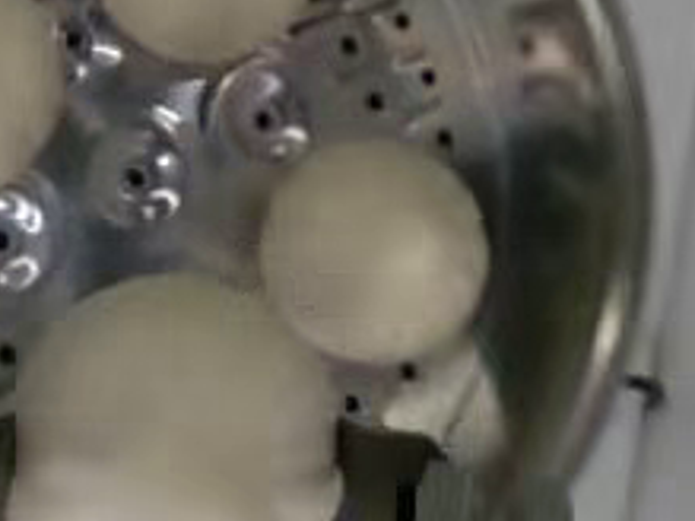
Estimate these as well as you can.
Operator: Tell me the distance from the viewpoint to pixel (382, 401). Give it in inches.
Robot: Somewhere near 14.1 in.
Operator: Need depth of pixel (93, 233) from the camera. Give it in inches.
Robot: I'd say 13.4 in.
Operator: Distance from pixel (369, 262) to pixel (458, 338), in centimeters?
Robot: My estimate is 4.5 cm.
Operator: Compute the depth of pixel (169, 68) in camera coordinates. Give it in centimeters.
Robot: It's 35.2 cm away.
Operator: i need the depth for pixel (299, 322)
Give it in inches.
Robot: Estimated at 13.8 in.
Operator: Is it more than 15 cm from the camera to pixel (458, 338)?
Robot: Yep.
